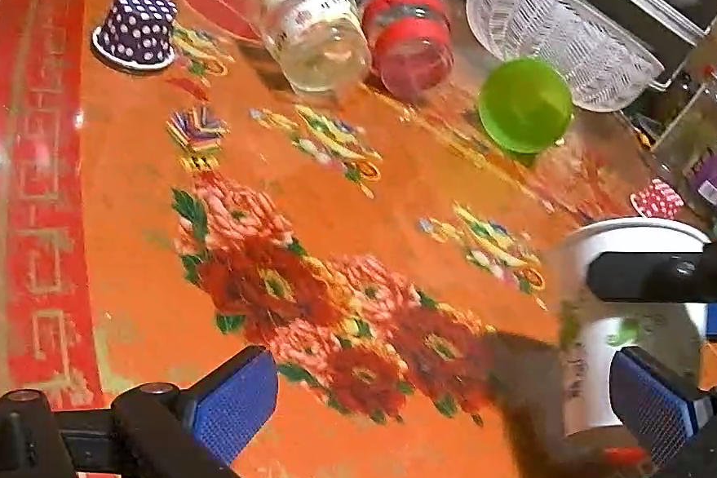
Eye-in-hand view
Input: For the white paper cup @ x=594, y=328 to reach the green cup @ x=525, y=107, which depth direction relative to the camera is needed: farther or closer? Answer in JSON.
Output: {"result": "farther"}
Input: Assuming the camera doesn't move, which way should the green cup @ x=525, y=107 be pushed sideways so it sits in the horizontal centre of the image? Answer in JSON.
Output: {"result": "left"}
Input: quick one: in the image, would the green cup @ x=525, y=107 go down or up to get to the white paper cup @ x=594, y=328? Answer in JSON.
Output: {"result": "down"}
